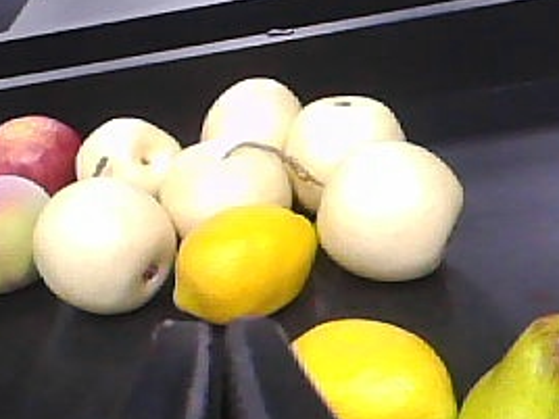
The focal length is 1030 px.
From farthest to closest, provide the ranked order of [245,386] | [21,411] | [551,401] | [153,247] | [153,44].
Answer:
1. [153,44]
2. [153,247]
3. [21,411]
4. [551,401]
5. [245,386]

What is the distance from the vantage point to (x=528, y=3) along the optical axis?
0.780m

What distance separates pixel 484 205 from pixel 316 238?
0.418 ft

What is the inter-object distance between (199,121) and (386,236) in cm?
29.7

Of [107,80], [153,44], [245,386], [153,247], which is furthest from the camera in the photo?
[153,44]

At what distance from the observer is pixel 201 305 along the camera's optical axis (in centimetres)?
57.9

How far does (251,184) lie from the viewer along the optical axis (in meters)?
0.633

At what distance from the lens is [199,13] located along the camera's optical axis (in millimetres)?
895

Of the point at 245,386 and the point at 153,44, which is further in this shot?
the point at 153,44

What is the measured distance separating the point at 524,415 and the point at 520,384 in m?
0.013

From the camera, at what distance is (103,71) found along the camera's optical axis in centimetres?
81.2

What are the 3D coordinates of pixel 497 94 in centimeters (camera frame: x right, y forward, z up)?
(16.7, 80.3, 8.9)

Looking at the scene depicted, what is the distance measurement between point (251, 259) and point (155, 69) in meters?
0.286

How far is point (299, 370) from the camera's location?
10.3 cm

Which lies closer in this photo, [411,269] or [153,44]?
[411,269]

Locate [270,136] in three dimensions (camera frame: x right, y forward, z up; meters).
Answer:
(-0.006, 0.686, 0.049)

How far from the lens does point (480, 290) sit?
1.934ft

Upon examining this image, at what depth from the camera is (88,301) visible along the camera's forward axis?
61.0 centimetres

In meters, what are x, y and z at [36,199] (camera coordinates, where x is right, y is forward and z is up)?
(-0.162, 0.677, 0.007)

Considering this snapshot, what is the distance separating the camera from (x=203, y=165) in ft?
2.120

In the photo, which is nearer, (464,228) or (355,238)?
(355,238)

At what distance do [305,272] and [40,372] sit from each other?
16.4 centimetres

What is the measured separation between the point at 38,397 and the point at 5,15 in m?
0.734
